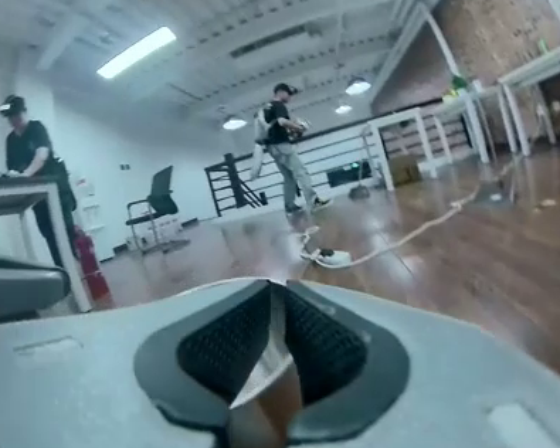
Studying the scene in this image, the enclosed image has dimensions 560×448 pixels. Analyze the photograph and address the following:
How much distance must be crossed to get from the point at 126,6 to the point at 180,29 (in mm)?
883

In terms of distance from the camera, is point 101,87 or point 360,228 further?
point 101,87

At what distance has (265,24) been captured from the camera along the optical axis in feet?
7.473

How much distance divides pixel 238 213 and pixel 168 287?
93.48 inches

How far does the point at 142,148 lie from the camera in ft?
11.245

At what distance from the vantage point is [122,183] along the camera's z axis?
3.016 m

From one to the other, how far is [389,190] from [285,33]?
305.2 cm

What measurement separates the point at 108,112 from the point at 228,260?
346.2cm

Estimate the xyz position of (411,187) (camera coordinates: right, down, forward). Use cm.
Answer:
(129.9, -30.7, 188.1)

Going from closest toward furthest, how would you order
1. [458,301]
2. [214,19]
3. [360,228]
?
[458,301], [360,228], [214,19]

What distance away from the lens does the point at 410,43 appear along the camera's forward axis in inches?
110.58

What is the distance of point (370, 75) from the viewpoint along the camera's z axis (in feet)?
15.413

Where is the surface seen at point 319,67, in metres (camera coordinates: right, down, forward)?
(0.924, -3.488, 3.904)

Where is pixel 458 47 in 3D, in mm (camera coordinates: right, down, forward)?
(2616, -2334, 1798)

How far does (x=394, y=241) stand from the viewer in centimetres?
95.4

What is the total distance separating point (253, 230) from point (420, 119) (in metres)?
2.091

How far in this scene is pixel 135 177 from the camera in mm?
3269

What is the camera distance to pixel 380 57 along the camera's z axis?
13.353 feet

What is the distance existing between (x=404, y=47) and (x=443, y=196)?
4132 millimetres

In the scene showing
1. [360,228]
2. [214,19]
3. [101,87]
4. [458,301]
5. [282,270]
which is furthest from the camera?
[101,87]

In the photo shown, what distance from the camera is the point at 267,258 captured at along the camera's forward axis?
1.281 metres

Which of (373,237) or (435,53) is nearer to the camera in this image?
(373,237)

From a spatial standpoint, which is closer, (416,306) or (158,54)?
(416,306)
